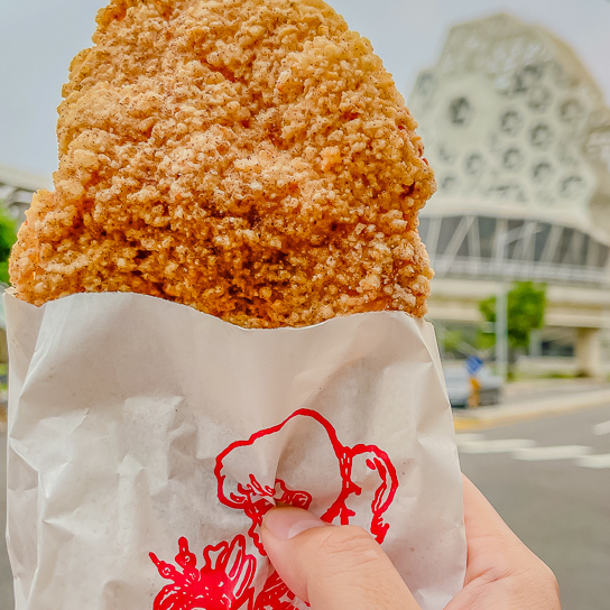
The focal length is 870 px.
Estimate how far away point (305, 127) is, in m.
0.270
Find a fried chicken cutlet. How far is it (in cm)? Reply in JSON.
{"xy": [229, 158], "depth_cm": 26.8}
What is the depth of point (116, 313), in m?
0.264
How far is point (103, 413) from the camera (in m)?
0.267
